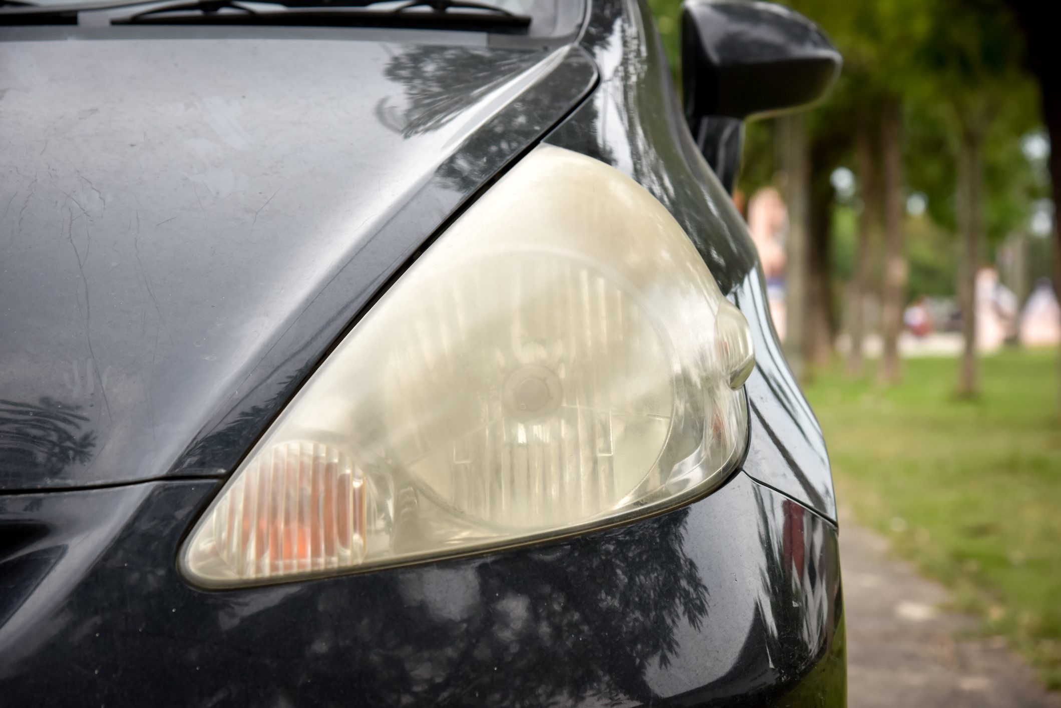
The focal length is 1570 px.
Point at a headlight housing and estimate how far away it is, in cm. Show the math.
Location: (498, 392)
Edges: (185, 570), (707, 273)
Size in pixels = √((707 − 185)² + (570 − 273)²) = 601 px
Physical size ≈ 48.0 cm
Distance from the camera = focal length × physical size / size in pixels = 1570 × 48.0 / 601 = 125.4 cm
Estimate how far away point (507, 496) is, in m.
1.247
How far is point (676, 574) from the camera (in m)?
1.244
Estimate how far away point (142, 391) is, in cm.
124.9
